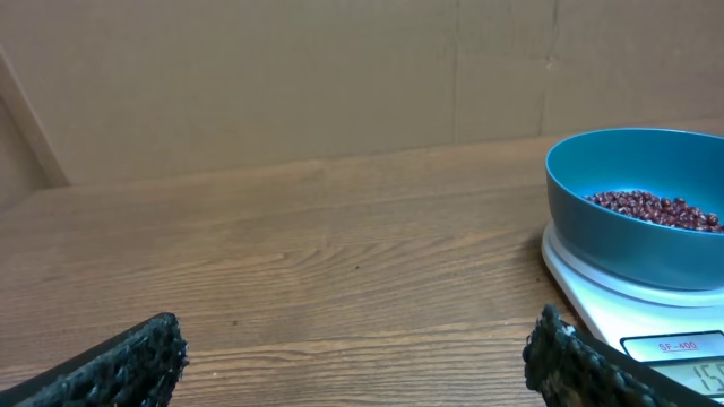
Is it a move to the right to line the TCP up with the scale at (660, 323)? Yes.
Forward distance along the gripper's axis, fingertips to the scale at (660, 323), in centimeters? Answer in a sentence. In the gripper's forward direction, the gap from the tips to the scale at (660, 323) measures 12.1 cm.
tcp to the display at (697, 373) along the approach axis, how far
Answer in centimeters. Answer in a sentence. The gripper's remaining advance to be level with the display at (697, 373) is 8.7 cm.
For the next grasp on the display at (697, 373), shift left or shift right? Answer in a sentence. To line up with the display at (697, 373), the gripper must shift right.
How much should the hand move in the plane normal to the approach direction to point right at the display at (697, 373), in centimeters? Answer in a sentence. The gripper should go 20.8 cm to the right and 12.2 cm down.
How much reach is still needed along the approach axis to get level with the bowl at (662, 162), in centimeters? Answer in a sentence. Measured along the approach axis, the fingertips are short of the bowl at (662, 162) by 24.7 cm.
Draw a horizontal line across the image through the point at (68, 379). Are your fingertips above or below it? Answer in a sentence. The fingertips appear above the point at (68, 379) in the image.
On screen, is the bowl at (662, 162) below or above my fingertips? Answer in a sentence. In the photo, the bowl at (662, 162) is above the fingertips.
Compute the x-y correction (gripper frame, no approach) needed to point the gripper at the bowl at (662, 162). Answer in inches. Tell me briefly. You'd move 10.8 in to the right and 1.6 in down.
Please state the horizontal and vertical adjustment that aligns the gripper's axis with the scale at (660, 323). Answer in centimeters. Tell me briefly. Go 20.8 cm to the right and 11.5 cm down.
